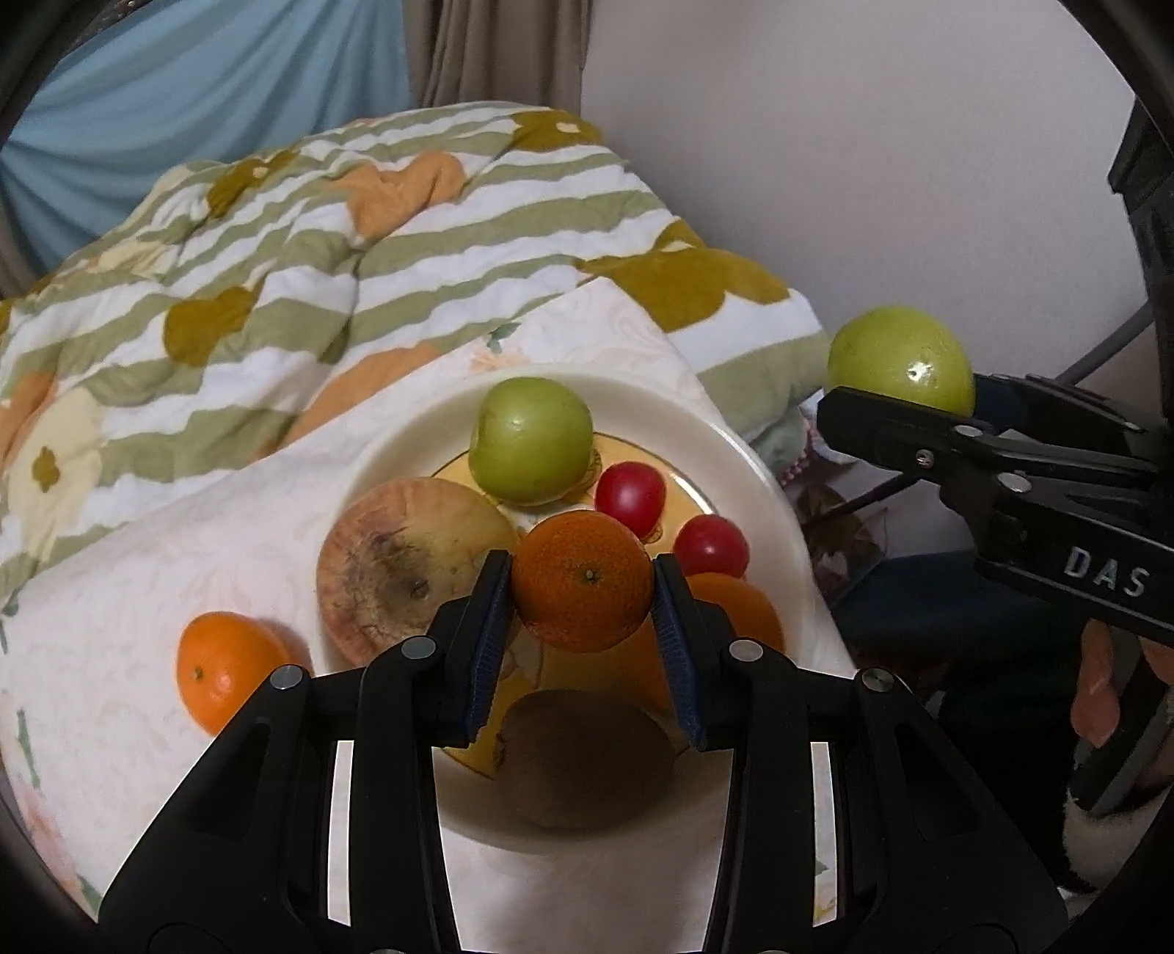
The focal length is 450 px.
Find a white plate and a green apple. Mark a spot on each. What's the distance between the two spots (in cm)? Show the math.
White plate: pixel (749, 470), depth: about 19.0 cm
Green apple: pixel (530, 441), depth: about 16.4 cm
Gap in the image plane: about 9.3 cm
Depth gap = 19.0 - 16.4 = 2.6 cm
Total distance = sqrt(gap in the image plane^2 + depth gap^2) = sqrt(9.3^2 + 2.6^2) = 9.7 cm
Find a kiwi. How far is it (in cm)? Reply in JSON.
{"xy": [580, 756], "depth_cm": 11.9}
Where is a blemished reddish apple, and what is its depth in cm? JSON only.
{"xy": [400, 558], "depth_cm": 12.2}
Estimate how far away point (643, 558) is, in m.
0.11
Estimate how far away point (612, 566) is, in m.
0.10
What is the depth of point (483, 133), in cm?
67.8
